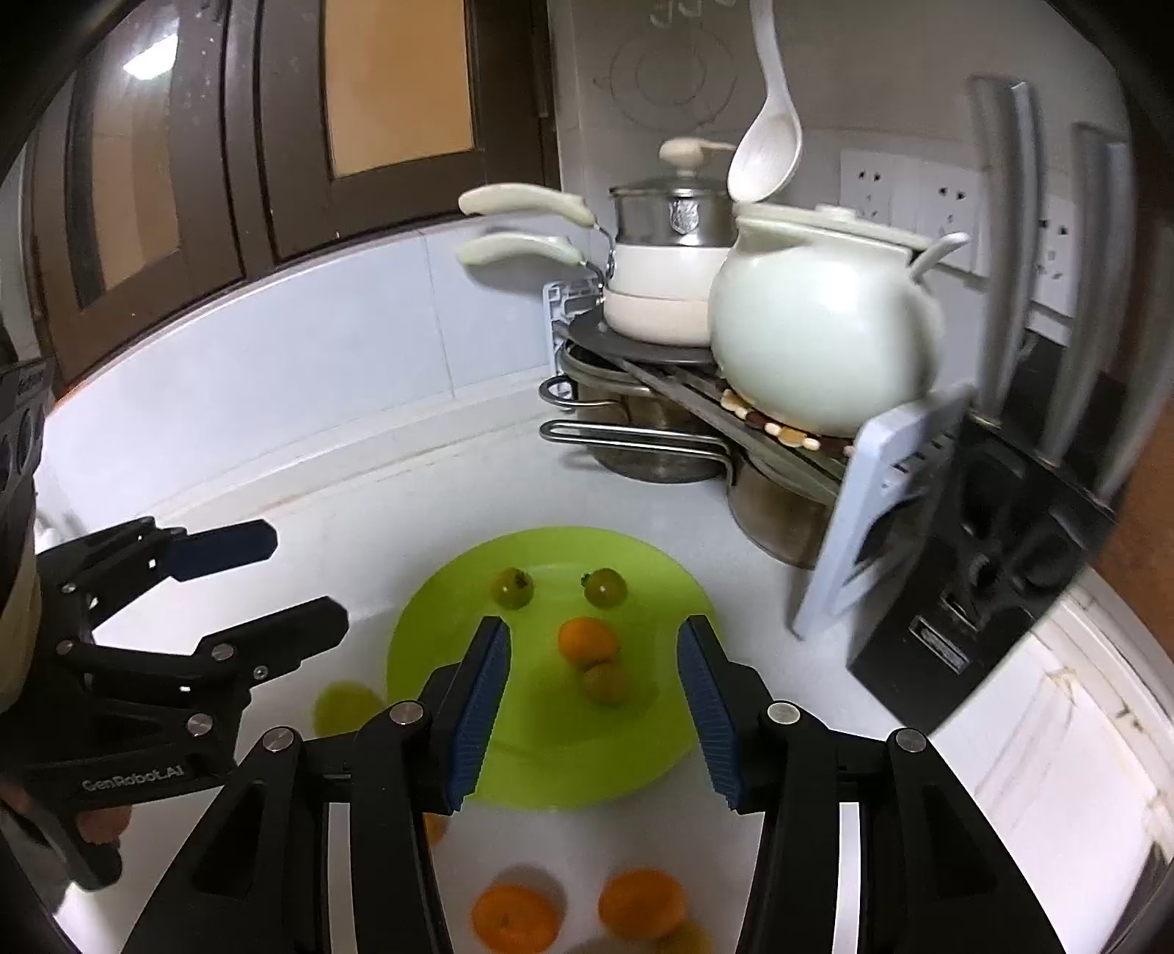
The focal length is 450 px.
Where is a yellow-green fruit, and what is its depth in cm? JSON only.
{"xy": [605, 684], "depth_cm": 24.8}
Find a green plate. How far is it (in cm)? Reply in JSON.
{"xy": [560, 750], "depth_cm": 23.3}
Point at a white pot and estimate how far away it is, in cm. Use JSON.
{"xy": [825, 332], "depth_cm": 19.4}
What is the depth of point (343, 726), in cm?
21.0
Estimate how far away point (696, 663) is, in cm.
10.2
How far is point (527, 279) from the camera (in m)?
0.465
